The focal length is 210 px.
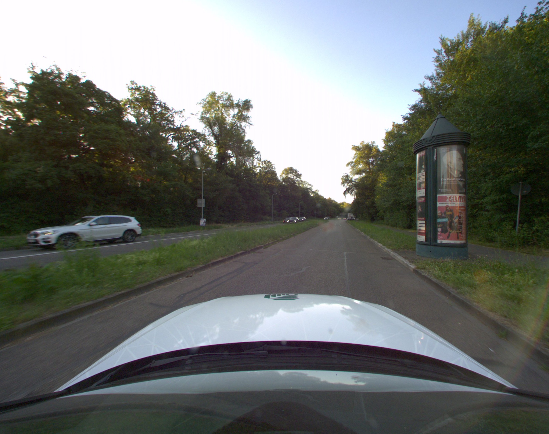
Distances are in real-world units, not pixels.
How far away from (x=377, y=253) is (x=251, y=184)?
40.6 m

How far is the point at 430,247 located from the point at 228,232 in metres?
9.09

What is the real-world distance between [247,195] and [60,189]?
3053cm

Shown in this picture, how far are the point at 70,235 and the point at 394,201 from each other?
1139 inches

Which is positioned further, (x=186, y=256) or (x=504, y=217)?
(x=504, y=217)

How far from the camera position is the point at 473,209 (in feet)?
42.5

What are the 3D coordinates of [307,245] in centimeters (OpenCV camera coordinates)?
(164, 164, 1155)

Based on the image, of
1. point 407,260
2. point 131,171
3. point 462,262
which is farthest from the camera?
point 131,171

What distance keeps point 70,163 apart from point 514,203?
27.2 m

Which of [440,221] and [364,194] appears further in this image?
[364,194]

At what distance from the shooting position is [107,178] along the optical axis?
20.9m

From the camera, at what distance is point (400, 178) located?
20.8 meters

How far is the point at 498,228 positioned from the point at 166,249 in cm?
1559

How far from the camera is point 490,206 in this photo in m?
10.4

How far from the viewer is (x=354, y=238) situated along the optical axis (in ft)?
50.2

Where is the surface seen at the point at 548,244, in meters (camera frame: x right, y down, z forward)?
(10.71, 1.11, 8.13)

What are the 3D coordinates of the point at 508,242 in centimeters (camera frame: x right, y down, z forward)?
(1047, 120, 936)

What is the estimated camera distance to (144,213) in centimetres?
2262

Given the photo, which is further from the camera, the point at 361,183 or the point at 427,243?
the point at 361,183

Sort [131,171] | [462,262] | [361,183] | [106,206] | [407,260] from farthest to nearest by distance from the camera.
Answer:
[361,183] → [106,206] → [131,171] → [407,260] → [462,262]

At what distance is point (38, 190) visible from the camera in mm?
15889

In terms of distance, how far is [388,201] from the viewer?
2923 centimetres

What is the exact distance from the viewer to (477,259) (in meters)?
5.98
